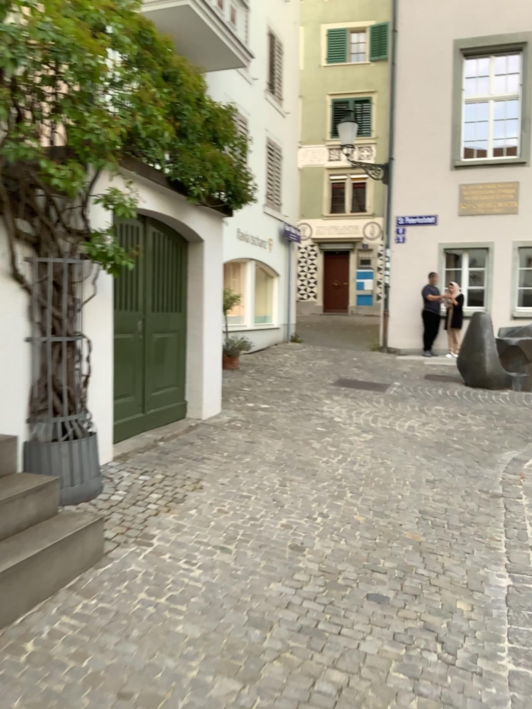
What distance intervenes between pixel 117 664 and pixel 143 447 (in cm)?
274

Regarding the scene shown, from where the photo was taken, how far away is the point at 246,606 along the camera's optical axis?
2719mm

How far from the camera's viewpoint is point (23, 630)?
2.39 meters

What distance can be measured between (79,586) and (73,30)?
2.82 metres

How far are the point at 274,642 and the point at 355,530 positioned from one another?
4.24 ft

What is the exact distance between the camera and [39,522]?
2.91 m

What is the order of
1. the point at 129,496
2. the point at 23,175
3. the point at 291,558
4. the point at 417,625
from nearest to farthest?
the point at 417,625 → the point at 291,558 → the point at 23,175 → the point at 129,496

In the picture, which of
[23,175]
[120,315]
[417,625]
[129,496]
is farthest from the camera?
[120,315]

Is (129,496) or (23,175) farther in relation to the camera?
(129,496)

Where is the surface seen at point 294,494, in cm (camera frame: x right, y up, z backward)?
(19, -97, -415)

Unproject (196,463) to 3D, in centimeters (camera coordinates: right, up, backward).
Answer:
(-54, -84, -463)

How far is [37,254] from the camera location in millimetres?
3567

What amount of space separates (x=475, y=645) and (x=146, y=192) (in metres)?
3.83

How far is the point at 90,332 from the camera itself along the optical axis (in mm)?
4178

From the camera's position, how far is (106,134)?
11.8 feet

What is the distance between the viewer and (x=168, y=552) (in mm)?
3149

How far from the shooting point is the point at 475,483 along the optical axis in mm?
4832

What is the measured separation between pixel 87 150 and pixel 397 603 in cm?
302

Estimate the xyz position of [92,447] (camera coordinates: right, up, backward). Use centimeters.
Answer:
(-113, -60, -392)

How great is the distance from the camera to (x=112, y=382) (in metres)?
4.43

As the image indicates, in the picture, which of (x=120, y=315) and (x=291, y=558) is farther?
(x=120, y=315)

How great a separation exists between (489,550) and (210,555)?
170 cm
